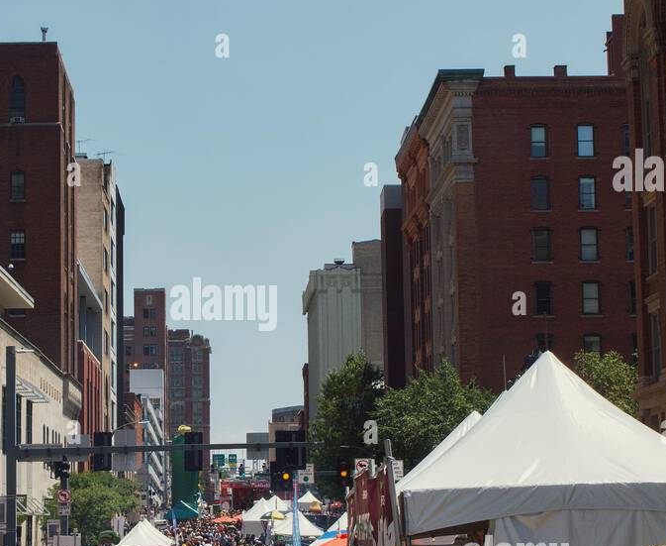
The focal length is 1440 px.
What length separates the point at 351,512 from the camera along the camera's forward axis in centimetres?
2134

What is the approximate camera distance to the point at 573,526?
11925 mm

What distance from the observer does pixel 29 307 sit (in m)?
78.0

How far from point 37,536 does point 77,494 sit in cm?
393

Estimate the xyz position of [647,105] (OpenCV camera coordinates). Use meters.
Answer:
(11.13, -5.91, 52.57)

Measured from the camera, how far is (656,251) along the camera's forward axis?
52.0 m

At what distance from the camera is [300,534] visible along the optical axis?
160ft

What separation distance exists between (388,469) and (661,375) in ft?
125

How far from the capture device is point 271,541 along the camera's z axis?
74148 mm

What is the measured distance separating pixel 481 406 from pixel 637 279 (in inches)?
775

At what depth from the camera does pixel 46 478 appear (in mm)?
77178

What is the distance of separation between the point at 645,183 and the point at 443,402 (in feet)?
72.0

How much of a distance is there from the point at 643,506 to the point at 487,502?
1253 mm

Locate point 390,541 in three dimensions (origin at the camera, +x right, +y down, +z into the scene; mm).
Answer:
(529, 2465, 13207)

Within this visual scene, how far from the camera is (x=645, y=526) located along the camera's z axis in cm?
1194

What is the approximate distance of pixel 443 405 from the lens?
2738 inches

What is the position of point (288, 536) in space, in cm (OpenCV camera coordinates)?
(-168, 1001, 5442)

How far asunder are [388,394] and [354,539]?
56483mm
